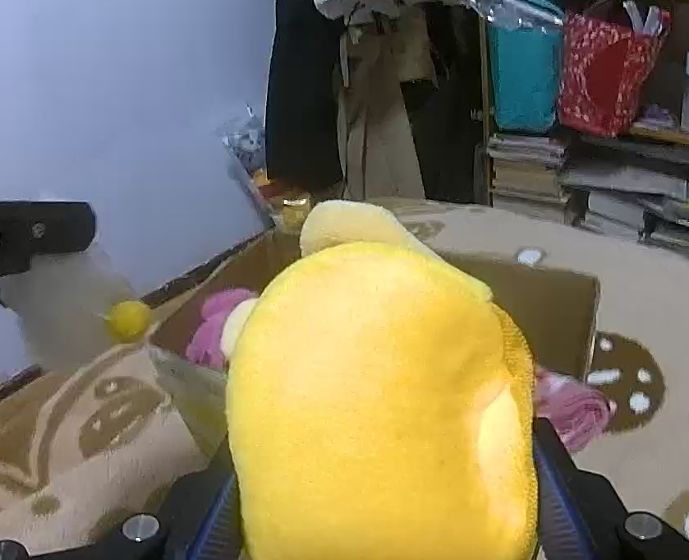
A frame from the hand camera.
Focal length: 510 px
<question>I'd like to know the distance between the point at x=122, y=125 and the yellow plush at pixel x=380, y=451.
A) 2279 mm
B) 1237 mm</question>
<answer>B</answer>
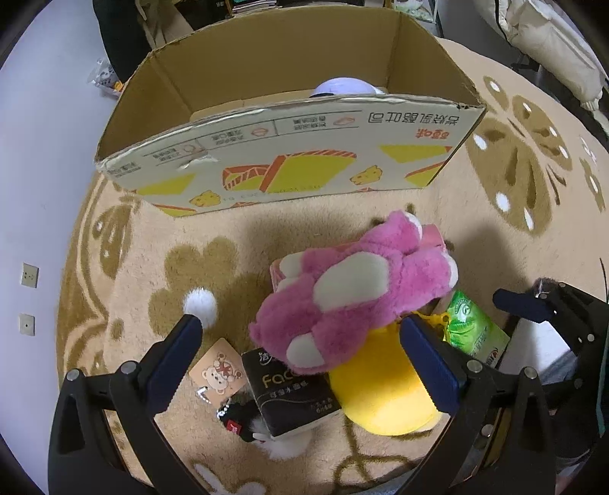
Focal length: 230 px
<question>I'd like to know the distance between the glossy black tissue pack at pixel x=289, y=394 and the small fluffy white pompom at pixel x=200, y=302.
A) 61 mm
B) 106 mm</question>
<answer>B</answer>
